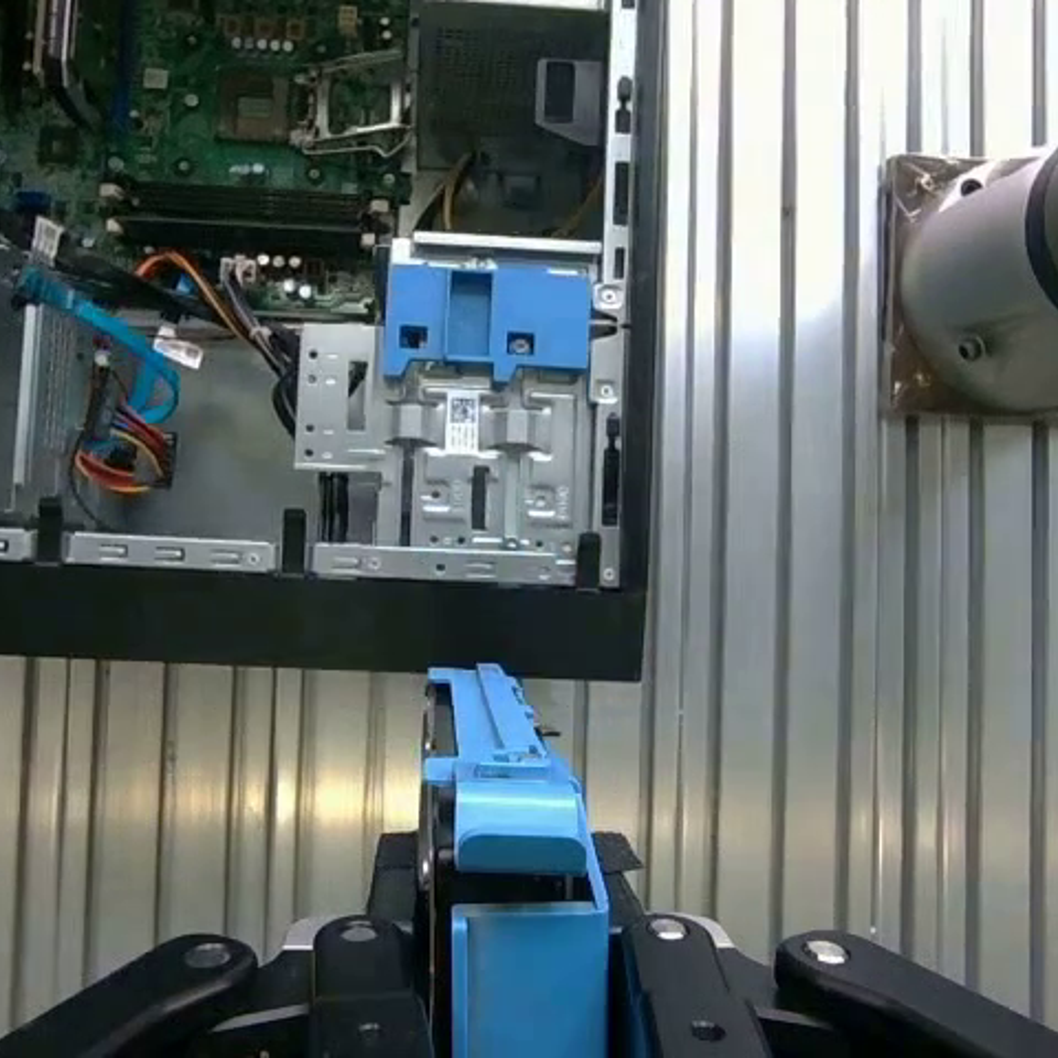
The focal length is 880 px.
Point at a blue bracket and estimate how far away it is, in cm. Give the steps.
Location: (512, 318)
Edge pixels: (387, 321), (589, 325)
Size in the image = √((589 − 387)² + (325 − 321)²) = 202 px
Physical size ≈ 8.0 cm
Distance from the camera = focal length × physical size ÷ size in the image = 880 × 8.0 ÷ 202 = 34.9 cm
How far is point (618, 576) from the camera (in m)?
0.346
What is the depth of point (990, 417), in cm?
52.9
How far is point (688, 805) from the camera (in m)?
0.513
